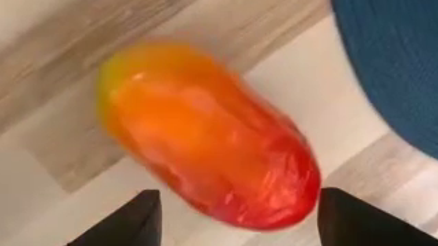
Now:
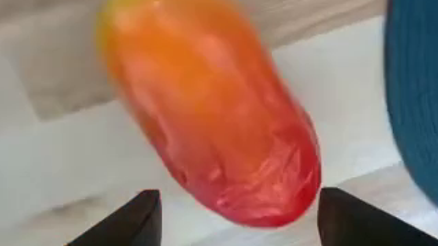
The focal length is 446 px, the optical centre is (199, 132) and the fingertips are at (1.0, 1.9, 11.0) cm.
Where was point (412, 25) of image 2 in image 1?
[359, 13]
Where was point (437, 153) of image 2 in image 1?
[418, 112]
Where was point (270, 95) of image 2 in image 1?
[253, 117]
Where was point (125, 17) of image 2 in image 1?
[117, 93]
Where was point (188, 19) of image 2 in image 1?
[168, 80]
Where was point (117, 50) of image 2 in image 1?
[119, 121]
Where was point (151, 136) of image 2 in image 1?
[167, 182]
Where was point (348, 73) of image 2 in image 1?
[317, 70]
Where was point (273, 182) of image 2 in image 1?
[279, 188]
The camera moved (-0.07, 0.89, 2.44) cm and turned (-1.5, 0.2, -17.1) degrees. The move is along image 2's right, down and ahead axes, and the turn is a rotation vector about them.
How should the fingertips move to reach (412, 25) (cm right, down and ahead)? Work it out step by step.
In image 1: (359, 13)
Lens distortion: small
With the camera's turn undone = (359, 13) rotated by (1.5, -0.2, 17.1) degrees = (388, 53)
Disparity in y = 53 - 25 = 28 px
Pixels from centre = 53 - 132 = -79 px
Depth = (focal length * move down - pixels from centre * move ahead) / disparity = (446 * 0.89 - (-79) * 2.44) / 28 = (396.94 - (-192.76)) / 28 = 589.7 / 28 = 21.1 cm
Right of the camera = (x - centre x) * depth / focal length = (412 - 199) * 21.1 / 446 = 10.1 cm
Down from the camera = (y - centre y) * depth / focal length = (25 - 132) * 21.1 / 446 = -5.1 cm
From the fingertips = (right, down, depth) - fingertips = (10.1, -5.1, 21.1) - (1.0, 1.9, 11.0) = (9.1, -7.0, 10.1) cm
Between the fingers? no
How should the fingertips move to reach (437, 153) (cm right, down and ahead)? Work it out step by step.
In image 1: (418, 112)
Lens distortion: small
With the camera's turn undone = (418, 112) rotated by (1.5, -0.2, 17.1) degrees = (414, 165)
Disparity in x = 414 - 437 = -23 px
Pixels from centre = 414 - 199 = 215 px
Depth = (focal length * move right - pixels from centre * move ahead) / disparity = (446 * (-0.07) - 215 * 2.44) / (-23) = (-31.22 - 524.6) / (-23) = -555.82 / (-23) = 24.2 cm
Right of the camera = (x - centre x) * depth / focal length = (437 - 199) * 24.2 / 446 = 12.9 cm
Down from the camera = (y - centre y) * depth / focal length = (153 - 132) * 24.2 / 446 = 1.1 cm
From the fingertips = (right, down, depth) - fingertips = (12.9, 1.1, 24.2) - (1.0, 1.9, 11.0) = (11.9, -0.8, 13.2) cm
Between the fingers? no
